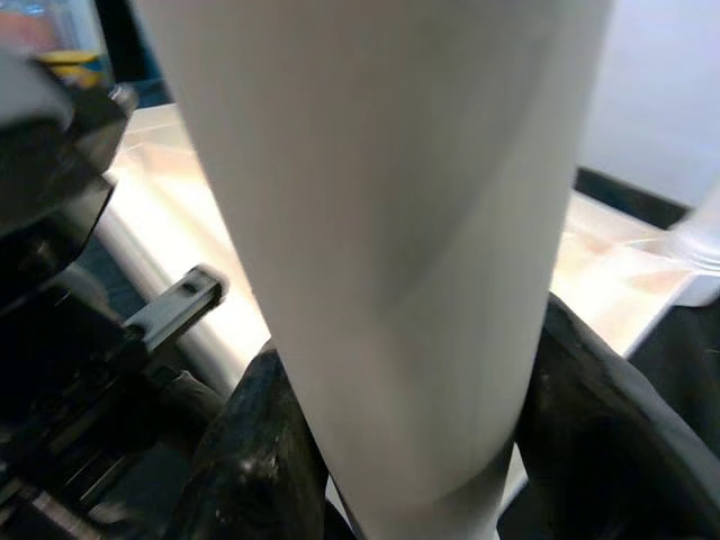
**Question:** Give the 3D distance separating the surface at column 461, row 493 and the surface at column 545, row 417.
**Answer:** around 0.7 inches

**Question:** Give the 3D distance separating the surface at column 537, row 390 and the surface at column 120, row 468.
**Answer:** around 4.6 inches

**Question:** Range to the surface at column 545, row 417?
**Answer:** around 2.5 inches

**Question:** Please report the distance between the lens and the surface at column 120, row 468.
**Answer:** around 4.9 inches

